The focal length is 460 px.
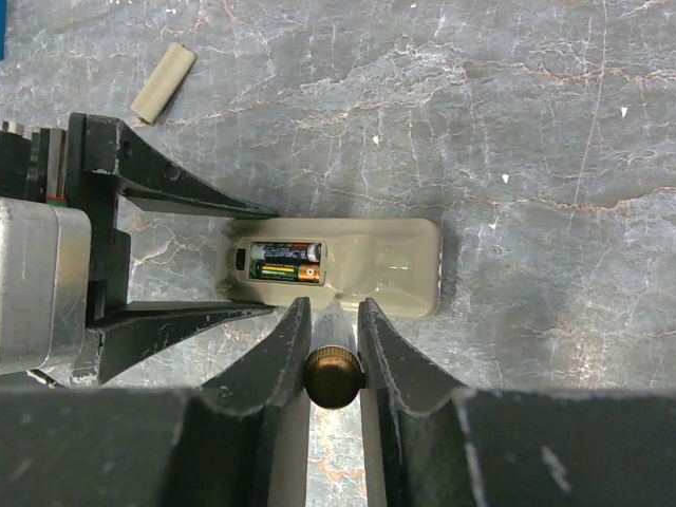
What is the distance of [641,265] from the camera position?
0.20 metres

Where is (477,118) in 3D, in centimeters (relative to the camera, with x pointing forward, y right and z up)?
(23.0, 7.1, 6.8)

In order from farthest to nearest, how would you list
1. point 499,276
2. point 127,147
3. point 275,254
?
1. point 275,254
2. point 499,276
3. point 127,147

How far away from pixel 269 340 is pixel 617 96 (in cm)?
19.6

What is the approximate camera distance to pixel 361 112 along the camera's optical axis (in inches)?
10.09

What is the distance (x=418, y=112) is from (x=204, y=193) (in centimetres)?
11.9

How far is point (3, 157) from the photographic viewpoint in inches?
4.31

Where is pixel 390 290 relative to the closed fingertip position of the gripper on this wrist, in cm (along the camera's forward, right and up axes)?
(7.2, 2.6, -0.1)

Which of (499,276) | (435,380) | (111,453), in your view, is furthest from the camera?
(499,276)

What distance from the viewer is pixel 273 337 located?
0.11 meters

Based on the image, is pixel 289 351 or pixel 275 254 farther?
pixel 275 254

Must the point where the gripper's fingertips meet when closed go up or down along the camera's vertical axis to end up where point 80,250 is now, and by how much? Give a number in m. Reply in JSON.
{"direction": "up", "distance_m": 0.018}

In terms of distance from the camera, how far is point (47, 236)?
4.36 inches

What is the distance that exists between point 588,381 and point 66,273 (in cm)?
20.8

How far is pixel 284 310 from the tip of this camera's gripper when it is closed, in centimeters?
12.4

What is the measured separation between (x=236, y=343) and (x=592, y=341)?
0.19 metres

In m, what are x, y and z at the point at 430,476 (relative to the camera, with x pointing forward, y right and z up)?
(0.045, 0.009, -0.022)

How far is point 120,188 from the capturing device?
19.1cm

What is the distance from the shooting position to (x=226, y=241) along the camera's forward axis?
0.874 feet

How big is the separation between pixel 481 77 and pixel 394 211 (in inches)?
3.16

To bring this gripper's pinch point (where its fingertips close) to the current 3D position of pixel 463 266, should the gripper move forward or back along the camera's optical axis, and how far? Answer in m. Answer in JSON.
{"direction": "forward", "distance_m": 0.079}

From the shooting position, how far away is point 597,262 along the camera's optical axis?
204 millimetres

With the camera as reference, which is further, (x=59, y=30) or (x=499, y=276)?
(x=59, y=30)

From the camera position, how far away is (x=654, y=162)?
7.77 inches

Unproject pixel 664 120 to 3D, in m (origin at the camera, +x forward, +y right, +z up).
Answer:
(0.197, 0.143, 0.058)

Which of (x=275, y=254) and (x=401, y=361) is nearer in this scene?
(x=401, y=361)

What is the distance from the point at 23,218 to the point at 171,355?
0.21 m
